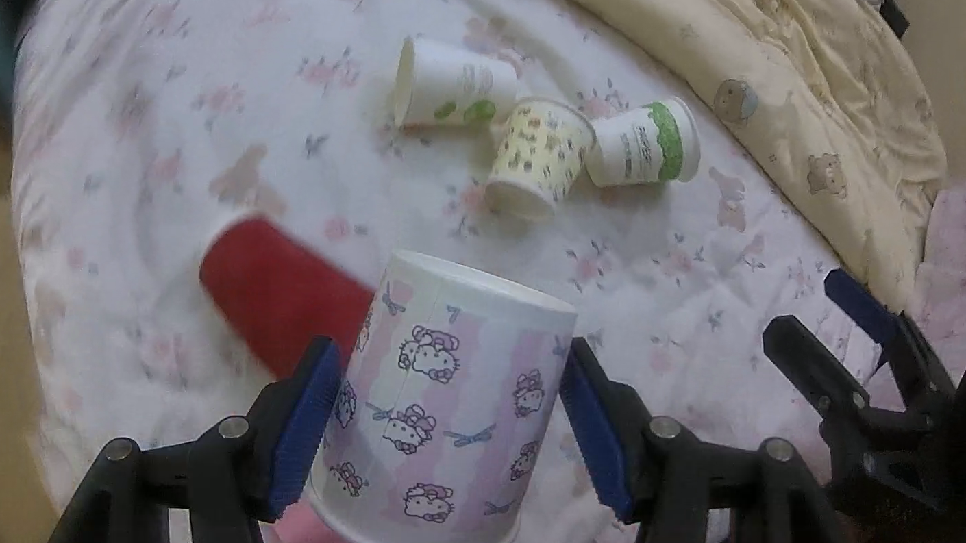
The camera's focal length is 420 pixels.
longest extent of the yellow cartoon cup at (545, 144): 8.5cm
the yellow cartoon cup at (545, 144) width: 5.9cm
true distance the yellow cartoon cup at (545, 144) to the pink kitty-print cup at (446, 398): 21.9cm
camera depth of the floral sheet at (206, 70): 29.7cm
